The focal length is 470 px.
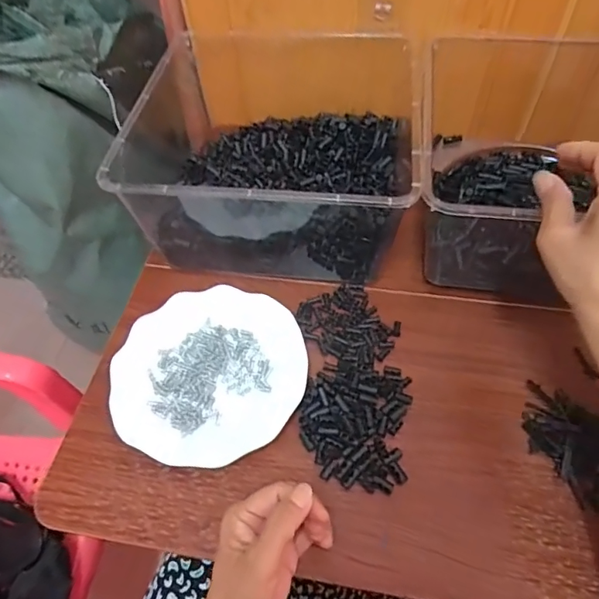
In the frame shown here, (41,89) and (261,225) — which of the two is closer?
(261,225)

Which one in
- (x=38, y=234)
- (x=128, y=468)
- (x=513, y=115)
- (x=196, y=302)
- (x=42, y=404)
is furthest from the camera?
(x=38, y=234)

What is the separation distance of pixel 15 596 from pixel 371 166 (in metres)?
0.642

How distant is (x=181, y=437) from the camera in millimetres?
426

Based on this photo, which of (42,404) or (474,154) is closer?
(42,404)

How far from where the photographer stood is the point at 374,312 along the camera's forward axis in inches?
19.83

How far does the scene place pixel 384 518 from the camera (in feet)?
1.281

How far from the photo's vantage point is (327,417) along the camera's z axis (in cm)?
43.0

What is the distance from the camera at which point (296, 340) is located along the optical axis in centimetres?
46.9

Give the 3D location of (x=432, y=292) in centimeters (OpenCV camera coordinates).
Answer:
(14.8, -0.8, 51.6)

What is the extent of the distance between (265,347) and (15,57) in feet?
1.548

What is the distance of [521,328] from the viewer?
0.484 meters

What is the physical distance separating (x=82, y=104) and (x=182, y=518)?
0.575 metres

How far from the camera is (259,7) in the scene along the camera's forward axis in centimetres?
58.0

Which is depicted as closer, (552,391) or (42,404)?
(552,391)

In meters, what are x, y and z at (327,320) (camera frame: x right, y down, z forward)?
(0.030, 0.022, 0.500)

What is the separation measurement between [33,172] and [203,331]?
40.7 centimetres

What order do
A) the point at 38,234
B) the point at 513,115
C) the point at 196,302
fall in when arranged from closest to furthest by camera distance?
the point at 196,302
the point at 513,115
the point at 38,234

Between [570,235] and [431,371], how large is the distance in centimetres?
19.1

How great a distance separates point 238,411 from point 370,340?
0.496 ft

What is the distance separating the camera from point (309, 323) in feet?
1.641

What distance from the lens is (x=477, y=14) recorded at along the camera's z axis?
539 millimetres

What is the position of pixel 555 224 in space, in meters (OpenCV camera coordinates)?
(0.181, -0.053, 0.330)
